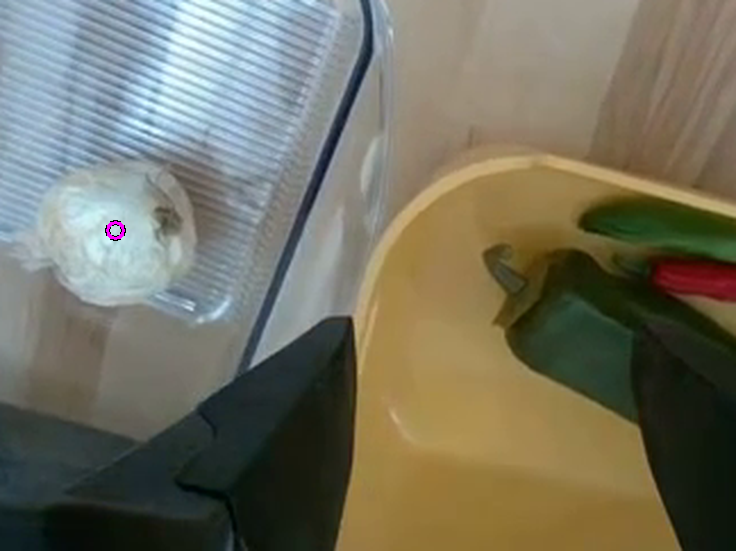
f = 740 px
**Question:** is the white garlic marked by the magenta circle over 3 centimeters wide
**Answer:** yes

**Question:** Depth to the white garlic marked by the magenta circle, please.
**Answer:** 20.4 centimeters

